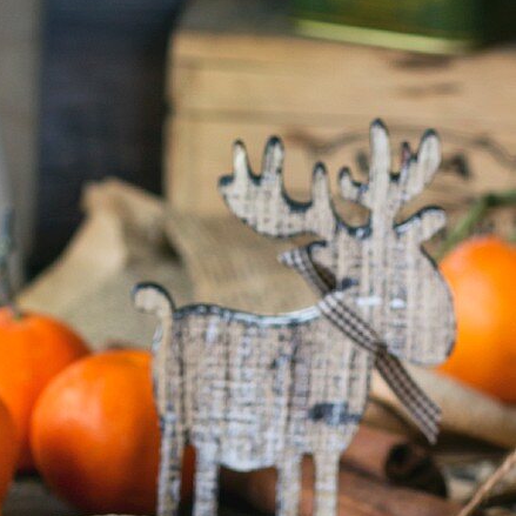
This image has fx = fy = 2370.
Where along the depth axis is the checkered ribbon bow at 367,342, counting from the camera?
Answer: The checkered ribbon bow at 367,342 appears at a camera distance of 66.6 centimeters.
How far away from the viewer does the wooden reindeer ornament at 306,347 sit?
Answer: Along the camera's viewing axis, the wooden reindeer ornament at 306,347 is 66.9 centimeters out.
